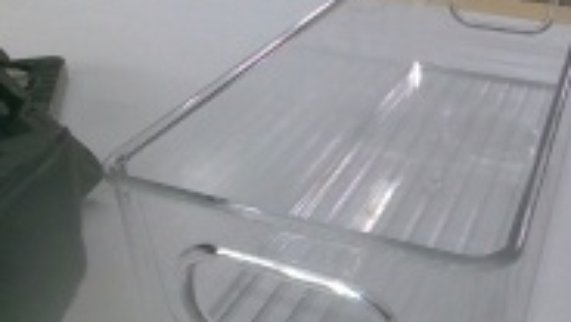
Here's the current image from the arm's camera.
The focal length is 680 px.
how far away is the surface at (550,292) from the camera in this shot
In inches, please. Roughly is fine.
about 9 inches
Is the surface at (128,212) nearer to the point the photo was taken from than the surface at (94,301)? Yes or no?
yes
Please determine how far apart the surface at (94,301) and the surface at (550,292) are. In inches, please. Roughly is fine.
about 6 inches
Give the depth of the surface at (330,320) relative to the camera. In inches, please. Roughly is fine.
about 8 inches
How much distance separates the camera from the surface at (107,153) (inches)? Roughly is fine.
about 13 inches
